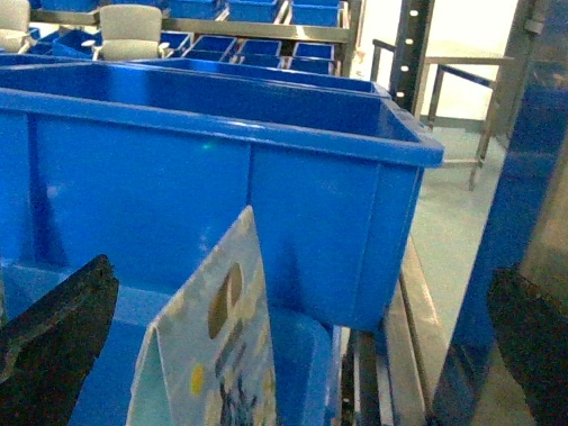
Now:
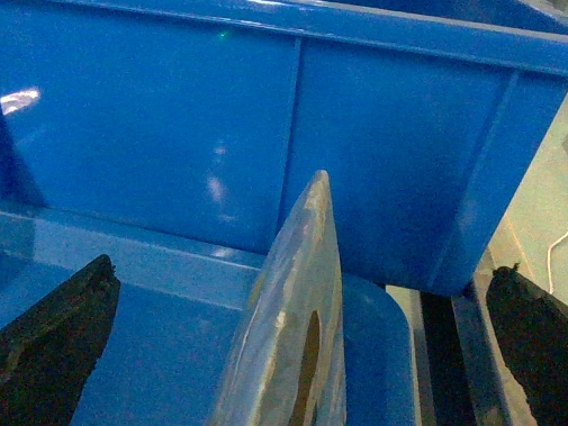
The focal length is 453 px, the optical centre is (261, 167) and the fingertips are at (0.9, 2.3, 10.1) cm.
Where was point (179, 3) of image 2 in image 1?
[175, 122]
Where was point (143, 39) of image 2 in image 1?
[149, 145]
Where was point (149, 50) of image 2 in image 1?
[153, 152]
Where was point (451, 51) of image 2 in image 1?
[342, 151]
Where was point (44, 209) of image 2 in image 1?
[68, 268]
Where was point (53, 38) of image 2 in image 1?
[90, 145]
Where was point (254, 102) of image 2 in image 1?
[223, 186]
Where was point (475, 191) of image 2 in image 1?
[372, 244]
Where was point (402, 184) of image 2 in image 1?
[325, 242]
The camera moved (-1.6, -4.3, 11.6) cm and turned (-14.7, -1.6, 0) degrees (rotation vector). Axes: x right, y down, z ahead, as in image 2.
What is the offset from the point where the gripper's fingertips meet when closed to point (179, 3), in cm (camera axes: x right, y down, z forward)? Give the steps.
Match in image 1: (175, 122)
Lens distortion: small
Without the rotation = (175, 122) rotated by (14.7, 1.6, 0) degrees = (183, -1)
Disparity in x = 183 - 179 = 4 px, too small to triangulate
Depth by eye: about 21.1 cm
Right of the camera = (x - centre x) * depth / focal length = (179 - 261) * 21.1 / 453 = -3.8 cm
Down from the camera = (y - centre y) * depth / focal length = (3 - 167) * 21.1 / 453 = -7.6 cm
Offset = (right, down, depth) - fingertips = (-3.8, -7.6, 21.1) - (0.9, 2.3, 10.1) = (-4.7, -9.9, 11.0) cm
Would closing now pinch that exact spot? no
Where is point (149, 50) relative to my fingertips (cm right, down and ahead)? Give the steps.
Match in image 1: (153, 152)
Lens distortion: small, but the parallax is too slight for a reliable depth
Depth by eye: about 23.3 cm
Right of the camera = (x - centre x) * depth / focal length = (149 - 261) * 23.3 / 453 = -5.8 cm
Down from the camera = (y - centre y) * depth / focal length = (50 - 167) * 23.3 / 453 = -6.0 cm
Offset = (right, down, depth) - fingertips = (-5.8, -6.0, 23.3) - (0.9, 2.3, 10.1) = (-6.7, -8.3, 13.2) cm
Would closing now pinch that exact spot? no
